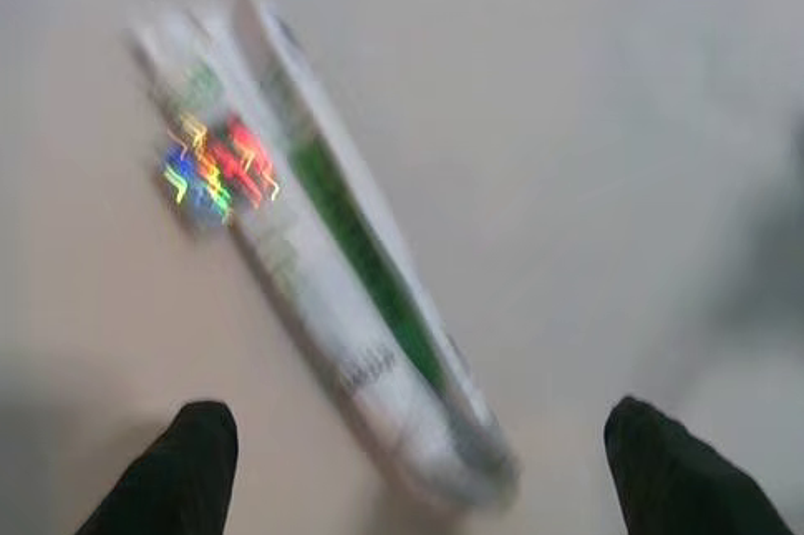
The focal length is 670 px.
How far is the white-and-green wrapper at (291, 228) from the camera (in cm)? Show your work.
Actual span ≈ 13.5 cm
Endpoints: (172, 10), (445, 508)
Apparent span = sqrt((445 - 172)^2 + (508 - 10)^2) = 568 px
Distance from the camera = focal length * actual span / apparent span = 670 * 13.5 / 568 = 15.9 cm
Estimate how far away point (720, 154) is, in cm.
18.4
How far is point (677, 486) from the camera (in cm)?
8.2
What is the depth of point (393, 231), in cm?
15.7
